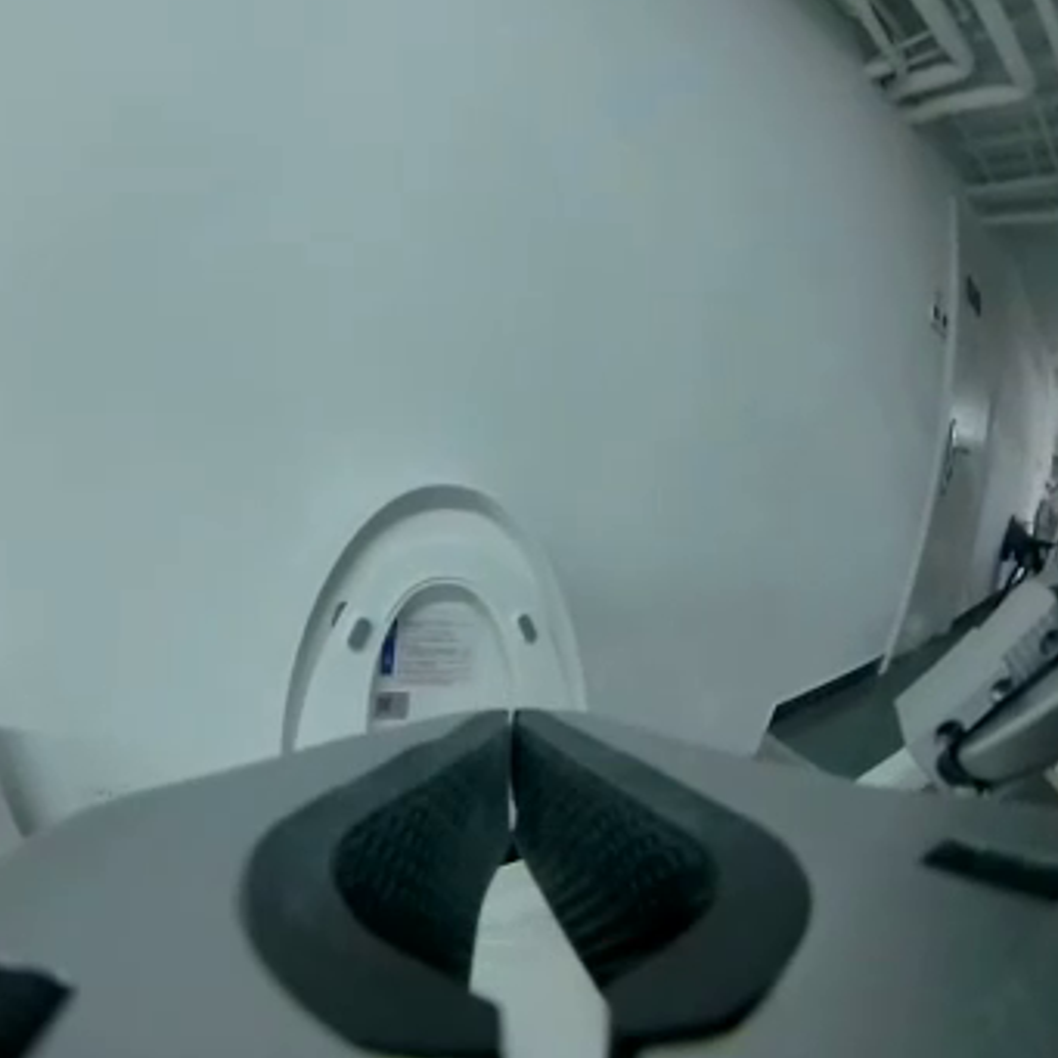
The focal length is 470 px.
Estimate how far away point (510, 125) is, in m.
0.617
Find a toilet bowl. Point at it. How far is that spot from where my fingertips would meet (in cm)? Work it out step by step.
Where the fingertips would meet: pixel (535, 702), depth ≈ 11.0 cm
Toilet bowl: pixel (435, 615), depth ≈ 61.5 cm
Forward = object depth − fingertip depth = 61.5 − 11.0 = 50.5 cm
Right of the fingertips ≈ -9.9 cm
Down from the fingertips ≈ 12.0 cm
Distance = √(forward² + right² + down²) = √(50.5² + (-9.9)² + 12.0²) = 52.8 cm
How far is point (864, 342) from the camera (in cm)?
109.3
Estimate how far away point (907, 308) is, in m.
1.207
